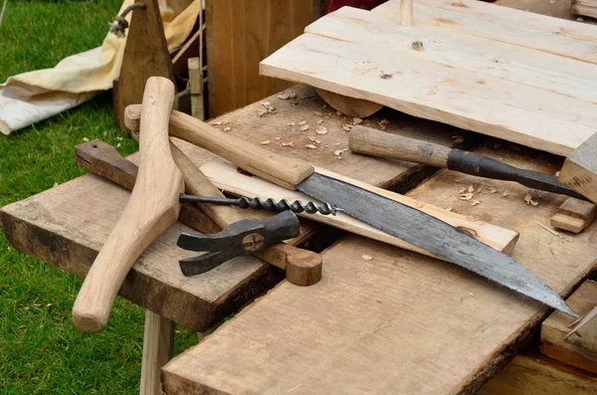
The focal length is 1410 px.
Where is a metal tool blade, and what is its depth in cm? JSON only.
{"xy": [432, 237], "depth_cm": 171.3}
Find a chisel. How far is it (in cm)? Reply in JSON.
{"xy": [450, 159], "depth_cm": 192.1}
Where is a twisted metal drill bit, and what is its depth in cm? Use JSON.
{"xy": [264, 203], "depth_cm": 175.2}
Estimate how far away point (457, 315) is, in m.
1.627
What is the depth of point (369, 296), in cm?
165.3
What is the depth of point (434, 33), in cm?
225.1
